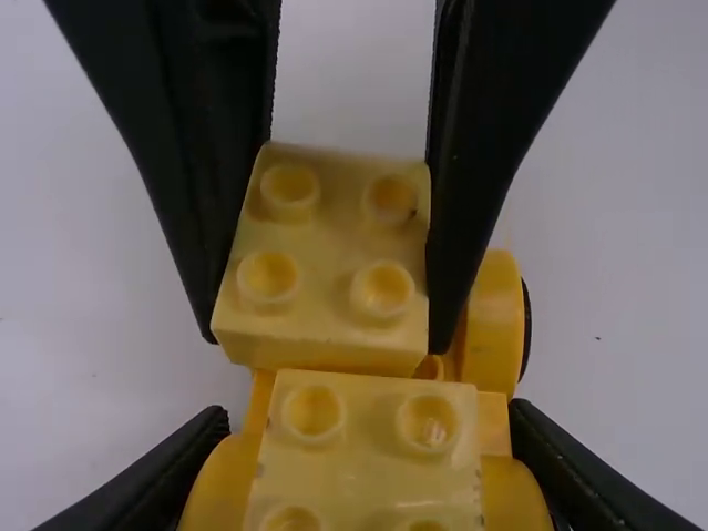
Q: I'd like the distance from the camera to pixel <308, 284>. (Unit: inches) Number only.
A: 2.7
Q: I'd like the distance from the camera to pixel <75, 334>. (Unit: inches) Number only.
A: 4.7
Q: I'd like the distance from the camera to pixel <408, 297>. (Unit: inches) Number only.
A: 2.6
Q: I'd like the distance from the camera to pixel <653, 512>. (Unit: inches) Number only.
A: 2.1
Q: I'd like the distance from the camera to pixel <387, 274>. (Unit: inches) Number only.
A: 2.7
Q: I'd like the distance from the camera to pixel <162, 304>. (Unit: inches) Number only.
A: 4.9
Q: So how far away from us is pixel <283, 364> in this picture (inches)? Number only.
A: 2.8
